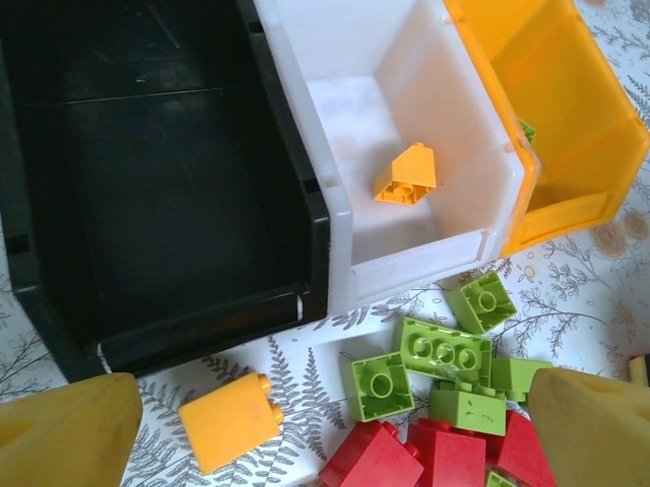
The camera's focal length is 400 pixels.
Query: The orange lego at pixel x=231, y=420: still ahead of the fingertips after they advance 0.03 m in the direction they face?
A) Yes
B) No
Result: A
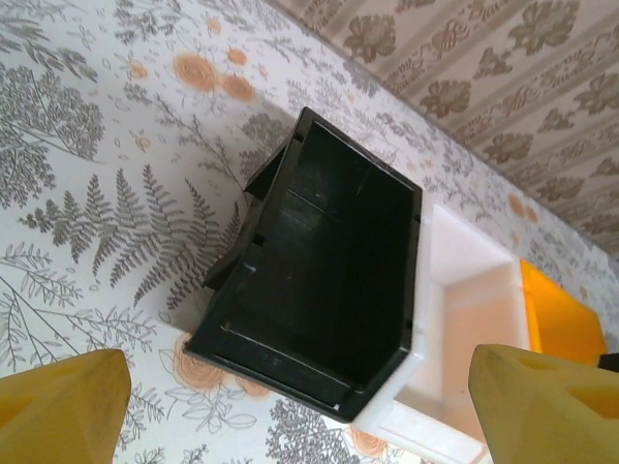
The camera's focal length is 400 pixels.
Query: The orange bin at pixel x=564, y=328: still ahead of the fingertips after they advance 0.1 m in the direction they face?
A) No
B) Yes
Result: B
